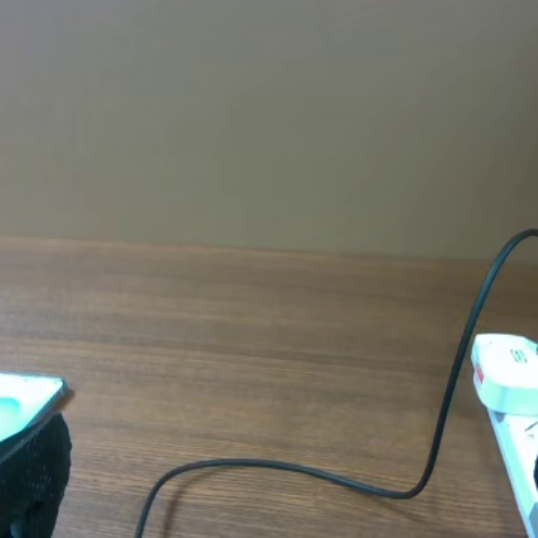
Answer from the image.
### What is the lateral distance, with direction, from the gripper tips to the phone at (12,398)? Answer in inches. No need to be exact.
left 9 in

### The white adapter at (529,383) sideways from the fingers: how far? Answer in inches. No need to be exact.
right 6 in

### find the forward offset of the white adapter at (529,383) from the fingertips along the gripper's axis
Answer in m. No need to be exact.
0.19 m

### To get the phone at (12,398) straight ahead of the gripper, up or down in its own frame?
down

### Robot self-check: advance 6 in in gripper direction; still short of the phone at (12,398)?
yes

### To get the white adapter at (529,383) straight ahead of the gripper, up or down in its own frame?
down

